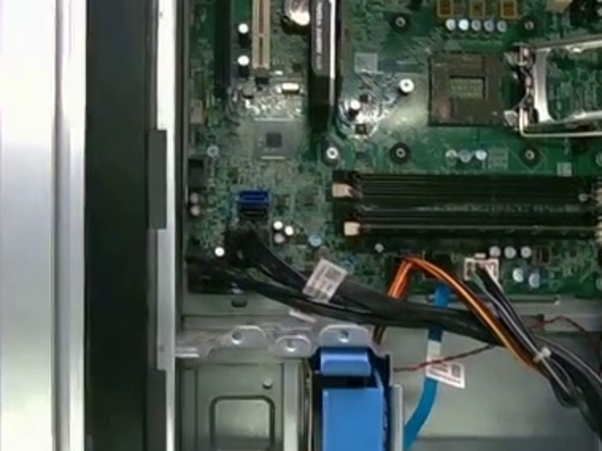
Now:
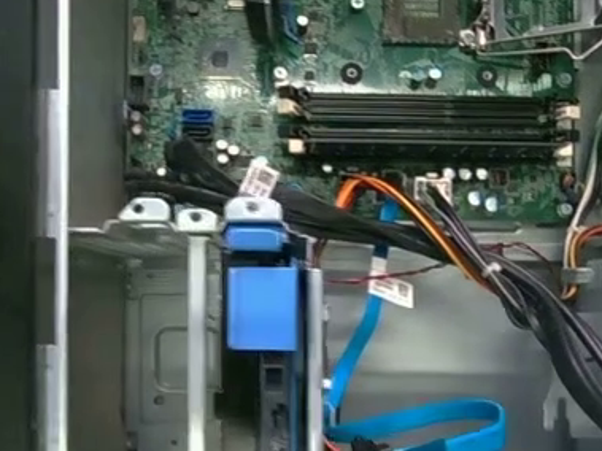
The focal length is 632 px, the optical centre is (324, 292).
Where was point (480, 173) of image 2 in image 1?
[524, 252]
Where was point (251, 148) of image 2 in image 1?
[304, 226]
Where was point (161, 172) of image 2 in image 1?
[219, 252]
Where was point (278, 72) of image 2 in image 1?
[331, 152]
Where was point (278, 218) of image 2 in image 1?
[366, 342]
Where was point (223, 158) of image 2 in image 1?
[279, 237]
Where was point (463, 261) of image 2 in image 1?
[513, 345]
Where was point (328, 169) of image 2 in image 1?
[379, 248]
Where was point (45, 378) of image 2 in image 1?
out of view
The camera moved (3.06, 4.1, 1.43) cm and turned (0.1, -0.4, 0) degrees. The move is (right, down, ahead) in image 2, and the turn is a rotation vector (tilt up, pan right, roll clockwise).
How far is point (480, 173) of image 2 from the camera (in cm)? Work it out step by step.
Same point in image 1: (524, 252)
Lens distortion: small
Corrected for the turn = (524, 252) rotated by (-0.1, 0.4, 0) degrees = (529, 253)
Disparity in y = 253 - 173 = 80 px
Pixels from centre = 253 - 292 = -39 px
Depth = (focal length * move down - pixels from centre * move ahead) / disparity = (632 * 4.1 - (-39) * 1.43) / 80 = (2591.2 - (-55.77)) / 80 = 2646.97 / 80 = 33.1 cm
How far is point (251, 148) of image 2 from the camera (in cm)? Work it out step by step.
Same point in image 1: (304, 226)
Lens distortion: small
Corrected for the turn = (304, 226) rotated by (-0.1, 0.4, 0) degrees = (308, 227)
Disparity in y = 227 - 148 = 79 px
Pixels from centre = 227 - 292 = -65 px
Depth = (focal length * move down - pixels from centre * move ahead) / disparity = (632 * 4.1 - (-65) * 1.43) / 79 = (2591.2 - (-92.95)) / 79 = 2684.15 / 79 = 34.0 cm
